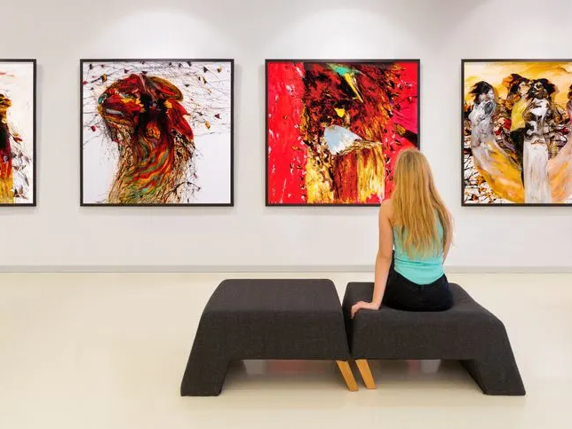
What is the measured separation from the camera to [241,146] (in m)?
6.35

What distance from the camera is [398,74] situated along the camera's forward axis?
6297 millimetres

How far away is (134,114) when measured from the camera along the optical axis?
623cm

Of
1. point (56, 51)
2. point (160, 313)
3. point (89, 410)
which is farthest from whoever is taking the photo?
point (56, 51)

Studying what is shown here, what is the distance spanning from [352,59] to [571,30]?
2.79 meters

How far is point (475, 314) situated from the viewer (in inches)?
111

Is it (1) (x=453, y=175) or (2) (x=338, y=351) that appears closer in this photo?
(2) (x=338, y=351)

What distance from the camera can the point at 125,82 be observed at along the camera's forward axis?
6240 millimetres

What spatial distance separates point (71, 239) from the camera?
6.34 metres

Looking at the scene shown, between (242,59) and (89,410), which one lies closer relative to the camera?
(89,410)

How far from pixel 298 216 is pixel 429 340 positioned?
3703 mm

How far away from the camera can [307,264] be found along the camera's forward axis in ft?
20.9

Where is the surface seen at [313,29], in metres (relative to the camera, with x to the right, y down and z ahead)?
(0.34, -2.34, 6.30)

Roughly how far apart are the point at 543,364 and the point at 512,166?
3638 millimetres

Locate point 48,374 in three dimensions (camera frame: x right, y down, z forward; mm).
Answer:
(-1458, 981, 3024)

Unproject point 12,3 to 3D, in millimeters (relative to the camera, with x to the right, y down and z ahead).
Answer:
(-3456, -2675, 6229)

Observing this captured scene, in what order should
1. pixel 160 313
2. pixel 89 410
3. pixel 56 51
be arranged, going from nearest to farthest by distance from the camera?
1. pixel 89 410
2. pixel 160 313
3. pixel 56 51

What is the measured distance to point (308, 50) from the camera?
6.31m

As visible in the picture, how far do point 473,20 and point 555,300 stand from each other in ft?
11.8

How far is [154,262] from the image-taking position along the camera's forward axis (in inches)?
250

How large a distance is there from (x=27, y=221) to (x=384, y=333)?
5257mm

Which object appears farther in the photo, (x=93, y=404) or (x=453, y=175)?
(x=453, y=175)

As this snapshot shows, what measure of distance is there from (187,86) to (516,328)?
15.0ft
